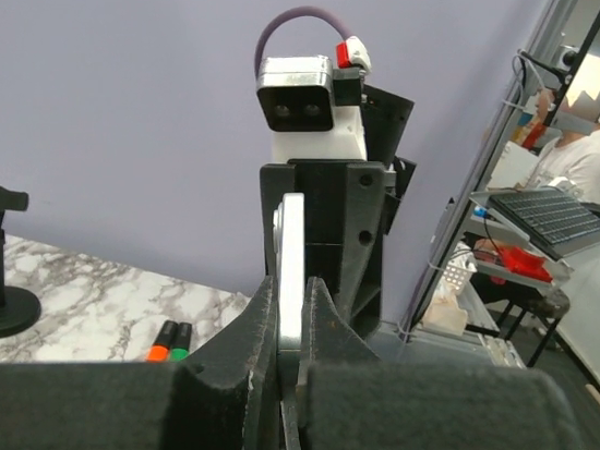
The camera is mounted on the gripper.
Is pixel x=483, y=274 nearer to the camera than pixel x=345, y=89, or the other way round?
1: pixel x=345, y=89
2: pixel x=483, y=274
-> 1
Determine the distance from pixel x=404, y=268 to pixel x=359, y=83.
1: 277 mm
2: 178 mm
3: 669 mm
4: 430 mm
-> 3
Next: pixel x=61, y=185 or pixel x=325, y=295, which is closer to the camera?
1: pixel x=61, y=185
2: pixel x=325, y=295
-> 2
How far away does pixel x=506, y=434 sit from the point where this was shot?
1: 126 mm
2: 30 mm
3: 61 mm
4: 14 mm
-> 2
